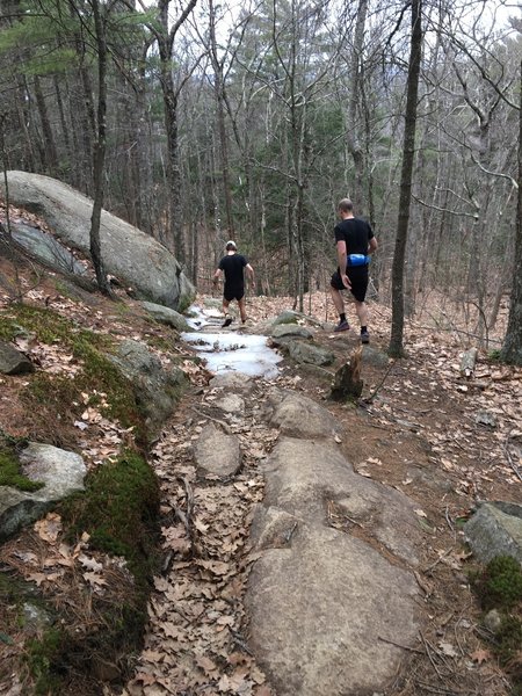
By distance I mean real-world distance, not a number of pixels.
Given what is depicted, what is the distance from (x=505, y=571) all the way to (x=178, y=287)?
9517mm

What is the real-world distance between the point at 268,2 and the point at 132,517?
86.1 ft

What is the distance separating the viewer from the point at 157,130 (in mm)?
33250

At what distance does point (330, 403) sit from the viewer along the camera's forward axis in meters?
6.08

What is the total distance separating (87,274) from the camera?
8625 millimetres

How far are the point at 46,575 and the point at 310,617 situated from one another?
5.24 feet

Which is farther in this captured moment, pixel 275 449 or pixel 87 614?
pixel 275 449

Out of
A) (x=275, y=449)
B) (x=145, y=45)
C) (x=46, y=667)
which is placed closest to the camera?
(x=46, y=667)

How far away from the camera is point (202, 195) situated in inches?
1089

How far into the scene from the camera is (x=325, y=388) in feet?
21.4

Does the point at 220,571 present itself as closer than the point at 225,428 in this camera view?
Yes

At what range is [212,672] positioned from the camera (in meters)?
2.61

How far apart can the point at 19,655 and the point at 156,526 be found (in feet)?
4.87

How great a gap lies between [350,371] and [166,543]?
3.43m

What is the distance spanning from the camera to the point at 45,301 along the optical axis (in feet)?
20.7

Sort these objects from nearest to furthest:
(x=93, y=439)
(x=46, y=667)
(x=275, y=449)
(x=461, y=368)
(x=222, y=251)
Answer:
(x=46, y=667) → (x=93, y=439) → (x=275, y=449) → (x=461, y=368) → (x=222, y=251)

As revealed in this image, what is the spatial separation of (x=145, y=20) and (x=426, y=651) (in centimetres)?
1029

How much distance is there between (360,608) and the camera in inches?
114

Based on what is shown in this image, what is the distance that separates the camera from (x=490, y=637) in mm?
2908

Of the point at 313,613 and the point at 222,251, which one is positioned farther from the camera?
the point at 222,251

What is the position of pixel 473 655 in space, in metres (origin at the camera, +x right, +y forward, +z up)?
(1.32, 2.78, -1.91)

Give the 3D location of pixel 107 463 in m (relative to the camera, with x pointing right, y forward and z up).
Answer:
(-1.20, 3.52, -0.90)

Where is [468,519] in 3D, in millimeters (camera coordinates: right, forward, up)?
(1885, 4086, -1557)
